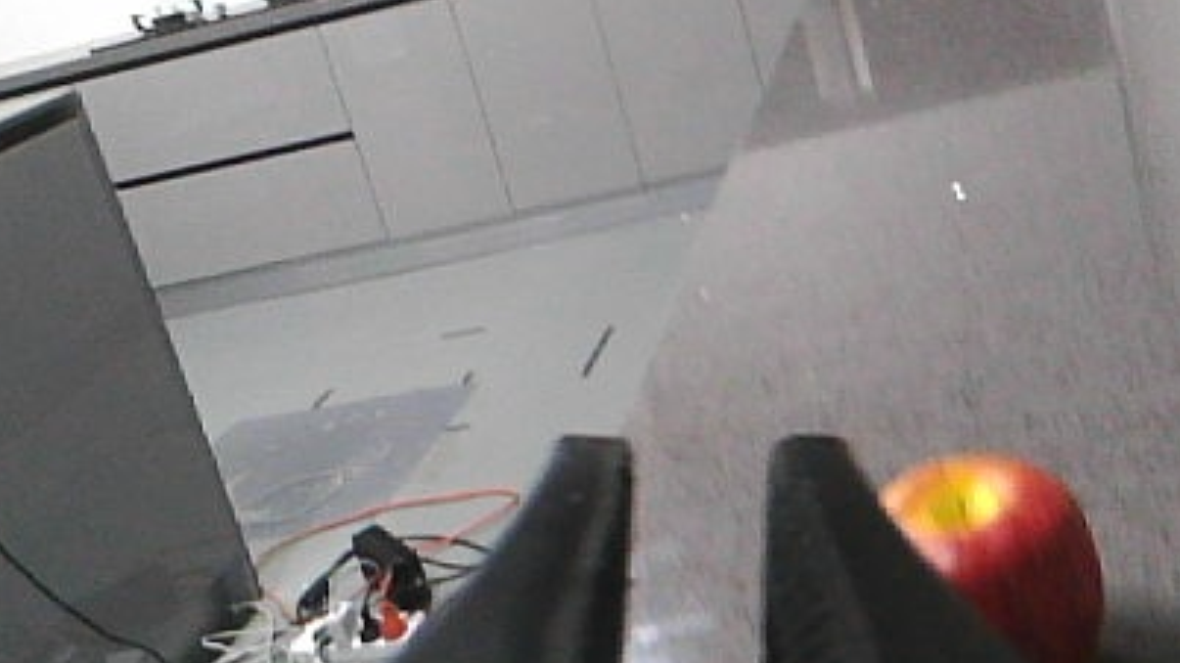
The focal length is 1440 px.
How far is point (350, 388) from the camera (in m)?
3.593
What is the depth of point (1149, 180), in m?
0.877
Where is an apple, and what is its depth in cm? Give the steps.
Position in the image: (1014, 567)
Edge pixels: (934, 461), (1102, 629)
Span in pixels = √((1102 − 934)² + (629 − 461)²) = 238 px
Physical span ≈ 7.1 cm
Distance from the camera = focal length × physical span / span in pixels = 1440 × 7.1 / 238 = 43.0 cm
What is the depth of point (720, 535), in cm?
59.9
